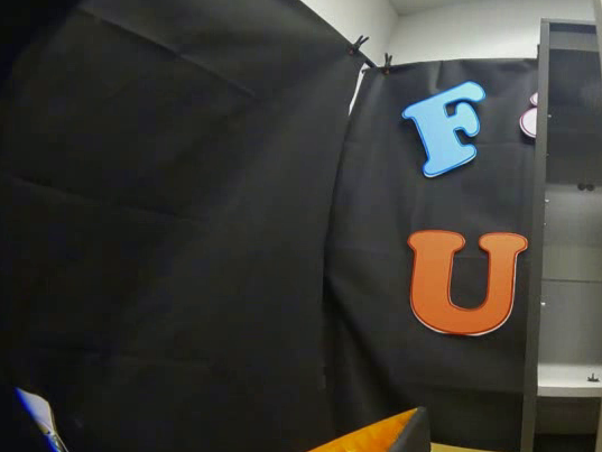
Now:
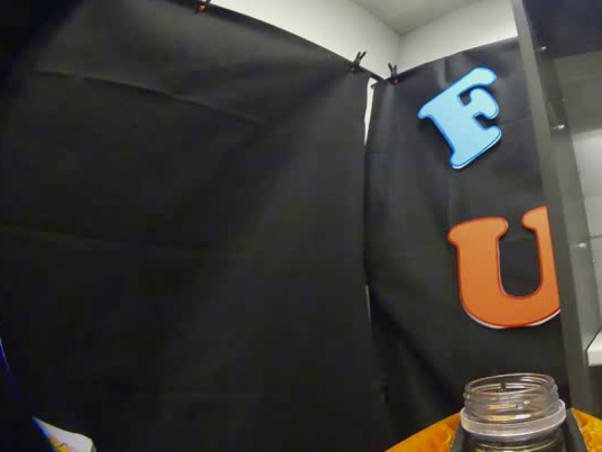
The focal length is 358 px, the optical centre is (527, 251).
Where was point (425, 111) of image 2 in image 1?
[409, 112]
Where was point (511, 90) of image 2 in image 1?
[495, 112]
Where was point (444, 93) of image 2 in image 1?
[432, 99]
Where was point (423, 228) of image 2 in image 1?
[385, 226]
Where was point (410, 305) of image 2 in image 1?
[361, 297]
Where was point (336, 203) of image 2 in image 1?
[308, 188]
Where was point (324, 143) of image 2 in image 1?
[309, 124]
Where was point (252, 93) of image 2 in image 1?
[255, 60]
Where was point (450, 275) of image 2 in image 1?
[403, 276]
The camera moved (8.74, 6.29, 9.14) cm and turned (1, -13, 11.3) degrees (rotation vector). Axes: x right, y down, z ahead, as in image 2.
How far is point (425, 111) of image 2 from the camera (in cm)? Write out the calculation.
Same point in image 1: (409, 112)
Lens distortion: too large to triangulate
Depth by eye ≈ 93.8 cm
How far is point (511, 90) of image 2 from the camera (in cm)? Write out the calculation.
Same point in image 1: (495, 112)
Lens distortion: too large to triangulate
Depth by eye ≈ 88.2 cm
